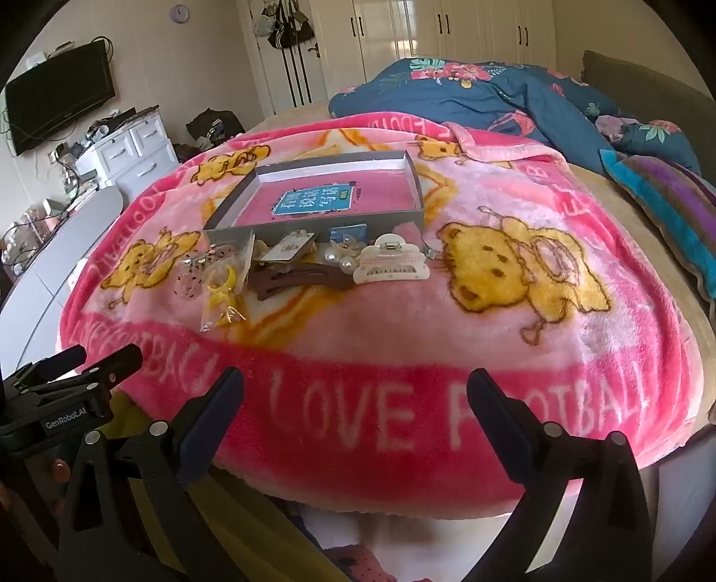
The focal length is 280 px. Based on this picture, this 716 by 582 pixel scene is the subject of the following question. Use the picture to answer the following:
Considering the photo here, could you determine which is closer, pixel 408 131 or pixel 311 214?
pixel 311 214

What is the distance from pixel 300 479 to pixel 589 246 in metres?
0.420

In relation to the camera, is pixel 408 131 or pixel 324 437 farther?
pixel 408 131

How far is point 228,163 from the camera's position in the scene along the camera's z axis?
615mm

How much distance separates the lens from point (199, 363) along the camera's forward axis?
0.732 feet

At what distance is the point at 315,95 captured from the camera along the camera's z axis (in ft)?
8.544

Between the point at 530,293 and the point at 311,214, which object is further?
the point at 311,214

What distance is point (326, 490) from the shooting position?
0.524ft

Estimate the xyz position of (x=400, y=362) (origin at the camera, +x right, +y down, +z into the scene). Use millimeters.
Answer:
(35, 53, 210)

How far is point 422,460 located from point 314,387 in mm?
100

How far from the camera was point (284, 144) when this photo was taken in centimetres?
64.9

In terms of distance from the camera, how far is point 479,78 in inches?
18.48

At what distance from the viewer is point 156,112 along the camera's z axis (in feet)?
3.386

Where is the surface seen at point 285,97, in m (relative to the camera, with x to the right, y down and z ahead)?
(-0.867, -2.433, 2.671)

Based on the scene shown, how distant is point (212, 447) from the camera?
2.91 inches

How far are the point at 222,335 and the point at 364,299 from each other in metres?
0.146

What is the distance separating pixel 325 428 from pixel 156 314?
24.6 cm

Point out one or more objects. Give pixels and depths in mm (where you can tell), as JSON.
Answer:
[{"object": "pink bear blanket", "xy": [515, 336], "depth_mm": 213}, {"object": "brown hair clip", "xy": [298, 278], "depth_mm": 273}, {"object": "grey open box", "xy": [410, 173]}, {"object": "blue floral duvet", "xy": [492, 99], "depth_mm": 504}, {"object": "striped pillow", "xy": [671, 215]}]
